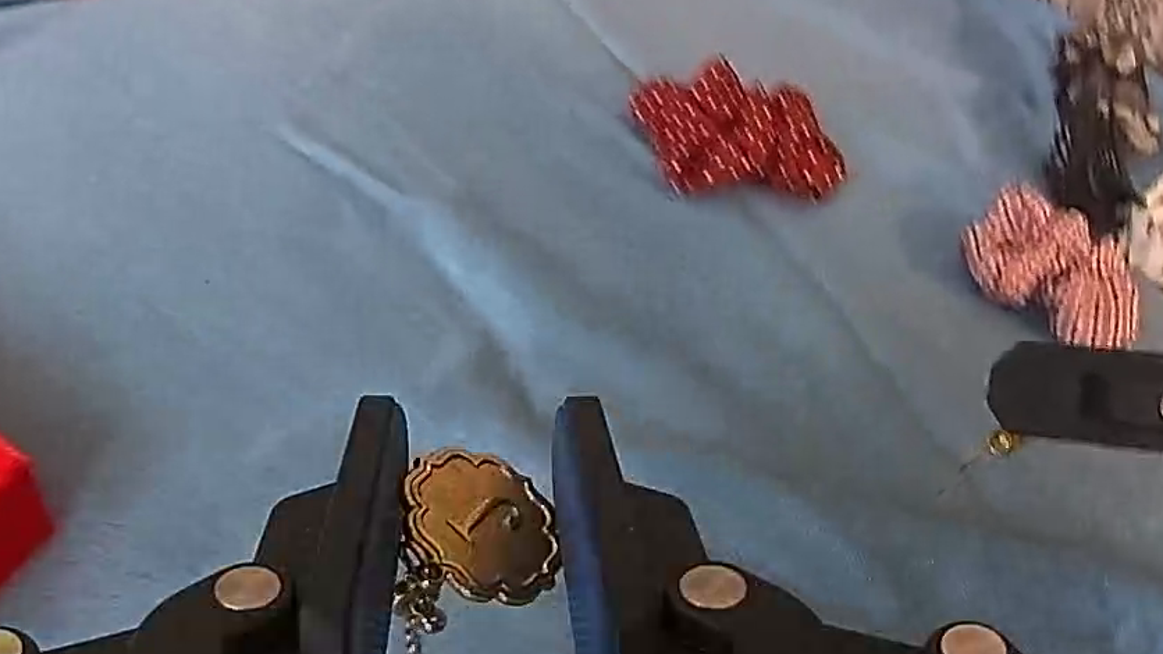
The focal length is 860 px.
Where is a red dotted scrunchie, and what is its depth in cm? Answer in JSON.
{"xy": [740, 144], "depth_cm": 35.4}
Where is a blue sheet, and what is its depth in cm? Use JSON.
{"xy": [239, 220], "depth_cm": 32.2}
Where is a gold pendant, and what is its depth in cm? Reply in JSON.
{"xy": [483, 526], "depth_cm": 11.2}
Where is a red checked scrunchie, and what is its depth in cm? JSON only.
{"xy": [1053, 262], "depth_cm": 30.5}
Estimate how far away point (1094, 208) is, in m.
0.368
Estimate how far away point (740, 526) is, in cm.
23.4
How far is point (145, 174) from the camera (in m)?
0.340
